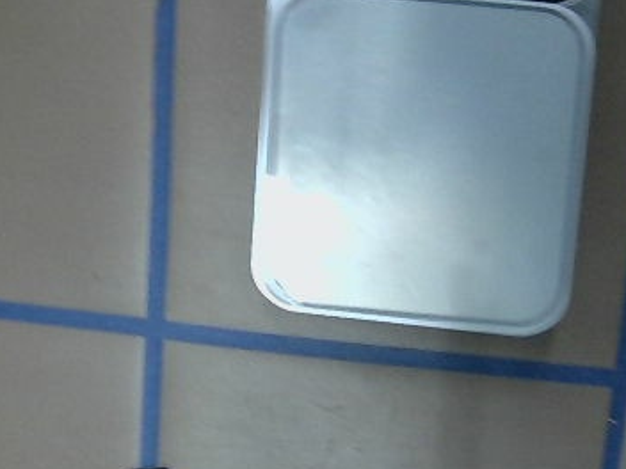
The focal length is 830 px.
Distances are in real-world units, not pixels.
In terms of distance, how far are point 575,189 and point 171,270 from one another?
0.212 meters

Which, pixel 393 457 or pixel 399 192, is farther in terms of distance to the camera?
pixel 393 457

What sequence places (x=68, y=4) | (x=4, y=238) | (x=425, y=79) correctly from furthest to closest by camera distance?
(x=4, y=238) > (x=68, y=4) > (x=425, y=79)

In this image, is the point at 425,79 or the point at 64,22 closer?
the point at 425,79

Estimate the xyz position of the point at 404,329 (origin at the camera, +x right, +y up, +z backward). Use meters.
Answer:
(0.049, -0.051, -0.447)

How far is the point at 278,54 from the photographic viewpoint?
387mm

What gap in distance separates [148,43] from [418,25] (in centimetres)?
13.6

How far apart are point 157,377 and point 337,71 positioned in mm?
196

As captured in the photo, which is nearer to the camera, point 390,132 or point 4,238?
point 390,132

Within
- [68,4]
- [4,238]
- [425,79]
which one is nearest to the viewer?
[425,79]

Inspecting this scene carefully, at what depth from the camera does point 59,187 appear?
438 mm

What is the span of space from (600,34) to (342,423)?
249mm

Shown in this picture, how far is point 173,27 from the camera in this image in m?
0.414

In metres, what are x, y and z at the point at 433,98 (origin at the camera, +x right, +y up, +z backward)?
(0.057, 0.064, -0.389)

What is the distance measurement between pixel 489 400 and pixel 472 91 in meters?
0.176

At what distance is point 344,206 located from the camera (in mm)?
401

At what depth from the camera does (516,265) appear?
40.6cm

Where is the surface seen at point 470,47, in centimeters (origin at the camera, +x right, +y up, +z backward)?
(7.3, 8.7, -38.1)

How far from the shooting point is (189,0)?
0.411 metres

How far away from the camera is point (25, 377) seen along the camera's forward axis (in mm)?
463

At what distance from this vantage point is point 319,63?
1.267ft

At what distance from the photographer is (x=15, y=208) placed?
1.451 feet
